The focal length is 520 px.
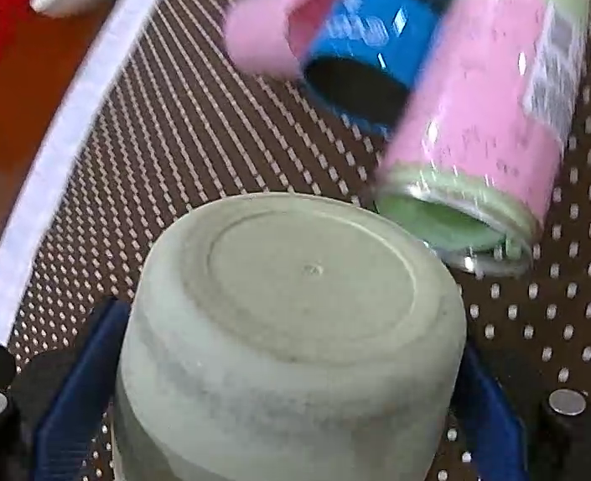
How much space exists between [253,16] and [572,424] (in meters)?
0.270

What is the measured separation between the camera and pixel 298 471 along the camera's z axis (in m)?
0.076

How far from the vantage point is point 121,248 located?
0.341 m

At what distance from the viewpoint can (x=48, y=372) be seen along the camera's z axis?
86 mm

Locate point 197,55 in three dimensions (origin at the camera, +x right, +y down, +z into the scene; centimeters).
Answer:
(-8.0, -14.9, 39.6)

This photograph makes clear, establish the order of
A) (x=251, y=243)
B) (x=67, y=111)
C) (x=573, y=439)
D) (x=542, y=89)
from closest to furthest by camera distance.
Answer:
(x=573, y=439) → (x=251, y=243) → (x=542, y=89) → (x=67, y=111)

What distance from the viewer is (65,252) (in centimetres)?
37.5

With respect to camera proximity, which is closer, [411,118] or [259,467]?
[259,467]

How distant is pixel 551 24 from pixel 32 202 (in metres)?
0.445

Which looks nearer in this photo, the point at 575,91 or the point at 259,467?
the point at 259,467

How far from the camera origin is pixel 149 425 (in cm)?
8.2

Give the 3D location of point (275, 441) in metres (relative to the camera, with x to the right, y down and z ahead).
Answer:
(-0.003, 0.030, 0.074)

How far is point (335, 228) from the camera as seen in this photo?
103 millimetres

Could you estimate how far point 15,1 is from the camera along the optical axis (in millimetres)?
808

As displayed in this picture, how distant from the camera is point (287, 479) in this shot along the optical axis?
0.253ft

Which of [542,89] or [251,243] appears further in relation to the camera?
[542,89]

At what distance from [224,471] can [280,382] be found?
2.0 cm

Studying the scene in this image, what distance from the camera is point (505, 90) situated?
0.549 ft

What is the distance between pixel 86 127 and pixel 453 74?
36.9cm

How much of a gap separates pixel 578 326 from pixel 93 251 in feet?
1.019

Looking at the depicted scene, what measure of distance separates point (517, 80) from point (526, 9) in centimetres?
3.5

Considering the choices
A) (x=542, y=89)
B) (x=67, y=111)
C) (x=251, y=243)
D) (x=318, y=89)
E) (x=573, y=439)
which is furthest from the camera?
(x=67, y=111)

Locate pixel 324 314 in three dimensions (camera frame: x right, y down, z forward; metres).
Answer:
(0.005, 0.012, 0.083)
